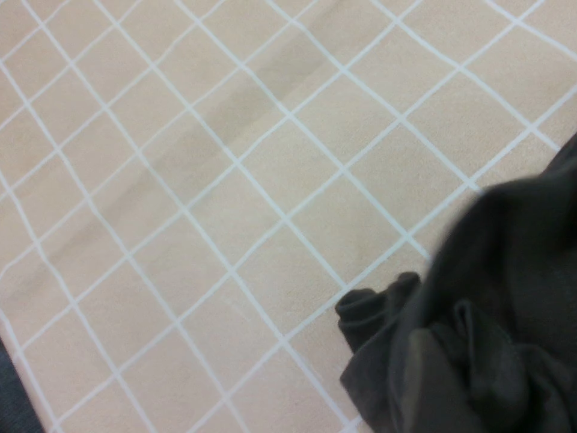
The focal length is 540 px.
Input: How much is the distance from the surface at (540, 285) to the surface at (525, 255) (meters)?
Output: Approx. 0.013 meters.
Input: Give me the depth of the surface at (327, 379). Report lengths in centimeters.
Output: Approx. 23.1 centimeters.
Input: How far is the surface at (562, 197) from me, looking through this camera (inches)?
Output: Approx. 8.6 inches.
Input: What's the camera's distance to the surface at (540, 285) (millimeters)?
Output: Approx. 217 millimeters.
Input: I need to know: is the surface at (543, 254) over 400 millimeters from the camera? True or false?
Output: False.
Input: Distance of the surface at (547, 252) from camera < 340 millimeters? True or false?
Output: True.
